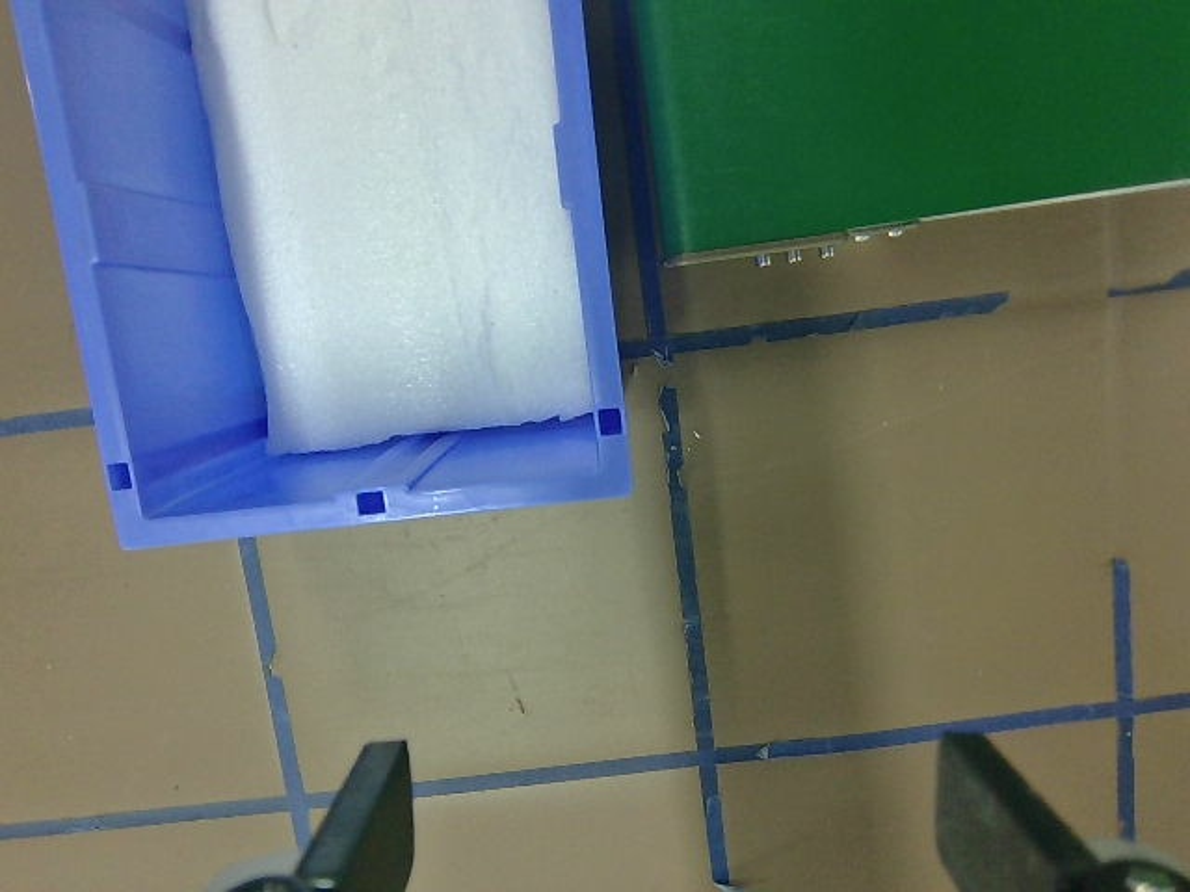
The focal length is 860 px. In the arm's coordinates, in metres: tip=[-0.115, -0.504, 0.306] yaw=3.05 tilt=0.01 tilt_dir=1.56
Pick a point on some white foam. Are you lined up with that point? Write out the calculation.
White foam: at (382, 129)
Going straight down, the gripper lands at: (626, 485)
Error right in the picture ≈ -0.110 m
Error up in the picture ≈ 0.177 m
Picture right, in the arm's axes = (cos(yaw), sin(yaw)) = (cos(3.05), sin(3.05)) = (-0.996, 0.091)
Picture up, in the arm's axes = (-sin(yaw), cos(yaw)) = (-0.091, -0.996)
Move = error right · picture right + error up · picture up = -0.110 · (-0.996, 0.091) + 0.177 · (-0.091, -0.996) = (0.093, -0.186) m
Target = tip + move = (-0.115, -0.504) + (0.093, -0.186) = (-0.022, -0.690) m
Length of the move = √(0.093² + (-0.186)²) = 0.208 m
Lined up (within 0.02 m)? 0.208 ≥ 0.02, so no
